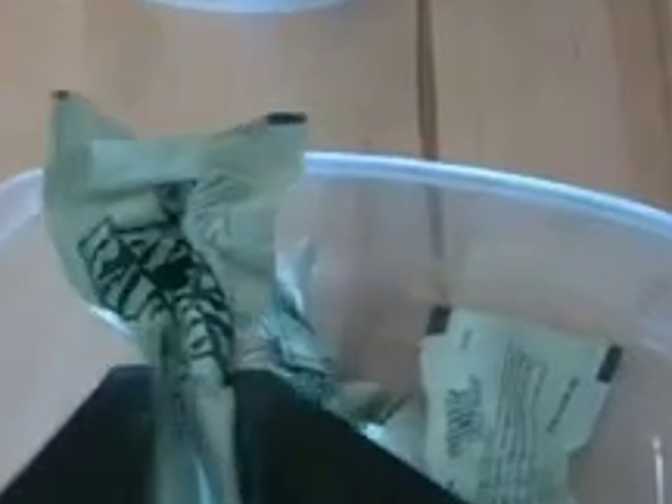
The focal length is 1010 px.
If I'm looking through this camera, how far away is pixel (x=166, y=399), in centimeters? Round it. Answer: 11 centimeters
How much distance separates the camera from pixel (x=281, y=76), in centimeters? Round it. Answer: 23 centimeters
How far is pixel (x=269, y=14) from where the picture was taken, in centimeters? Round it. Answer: 23 centimeters
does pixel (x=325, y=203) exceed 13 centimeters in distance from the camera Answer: yes
